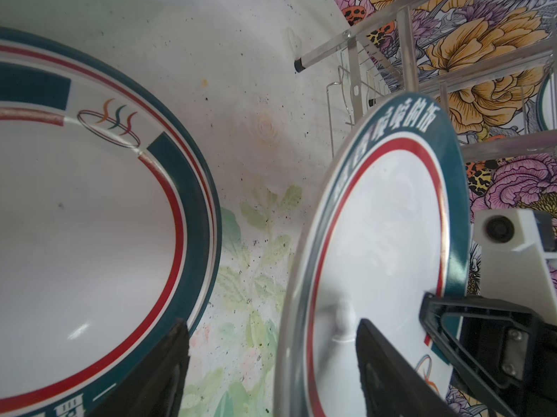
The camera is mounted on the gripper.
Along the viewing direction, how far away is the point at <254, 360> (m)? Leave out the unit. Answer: 0.262
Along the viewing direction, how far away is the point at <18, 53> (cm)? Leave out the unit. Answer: 11.2
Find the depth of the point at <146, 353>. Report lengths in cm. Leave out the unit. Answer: 15.6
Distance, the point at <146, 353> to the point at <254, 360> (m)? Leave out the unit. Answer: 0.138
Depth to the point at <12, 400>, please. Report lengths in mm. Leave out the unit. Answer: 115
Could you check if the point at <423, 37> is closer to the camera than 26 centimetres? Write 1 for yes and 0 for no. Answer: 0
